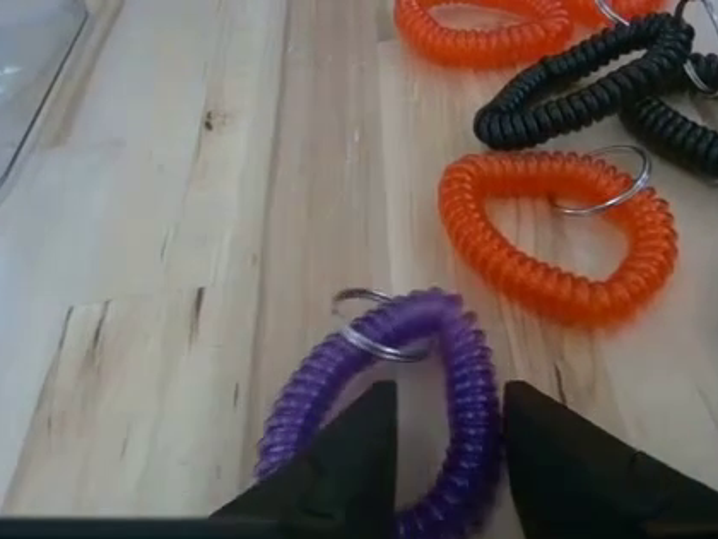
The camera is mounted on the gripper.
To push the orange-red spring keychain at x=583, y=302 away from the purple spring keychain at x=421, y=315, should I put my hand on the right or left side of the orange-red spring keychain at x=583, y=302, as seen from the camera?
[1] left [2] right

[1] left

Which side edge of the frame is the black coil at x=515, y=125 farthest from: left or right?
[1] right [2] left

[2] left

If the camera pans right, does the orange-red spring keychain at x=583, y=302 leave the frame earlier or later than whatever is at the centre right now?
[1] earlier [2] later

[2] later

